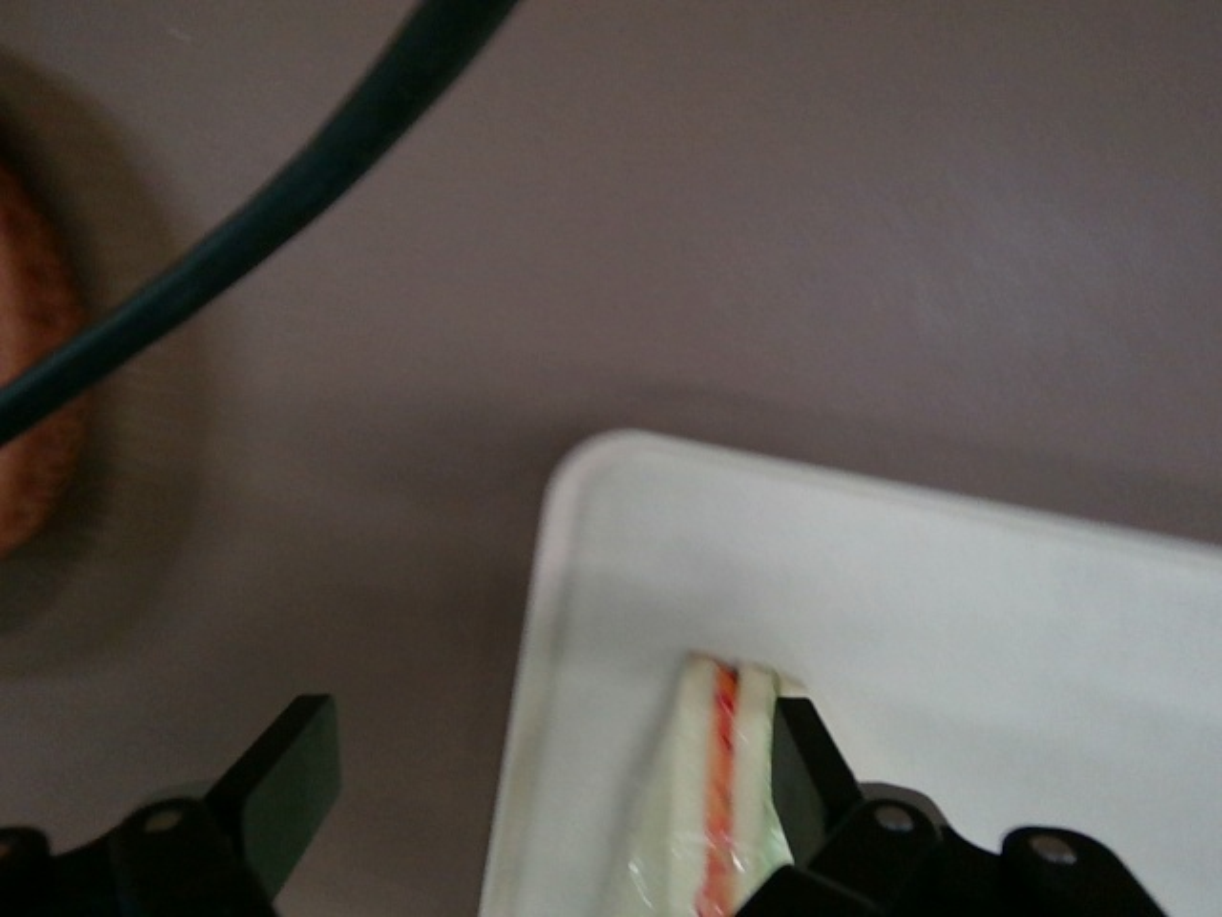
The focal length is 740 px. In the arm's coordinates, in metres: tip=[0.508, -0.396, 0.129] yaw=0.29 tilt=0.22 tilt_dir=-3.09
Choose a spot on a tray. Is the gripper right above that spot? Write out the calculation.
Tray: at (957, 612)
Where the gripper would land: (653, 567)
Gap right in the picture ≈ 0.110 m
Gap up in the picture ≈ -0.012 m
Picture right, in the arm's axes = (cos(yaw), sin(yaw)) = (cos(0.29), sin(0.29)) = (0.958, 0.286)
Picture up, in the arm's axes = (-sin(yaw), cos(yaw)) = (-0.286, 0.958)
Move = gap right × picture right + gap up × picture up = 0.110 × (0.958, 0.286) + (-0.012) × (-0.286, 0.958) = (0.109, 0.020) m
New position = tip + move = (0.508, -0.396) + (0.109, 0.020) = (0.617, -0.376) m
Distance to move = √(0.109² + 0.020²) = 0.111 m
Lined up (within 0.02 m)? 0.111 ≥ 0.02, so no
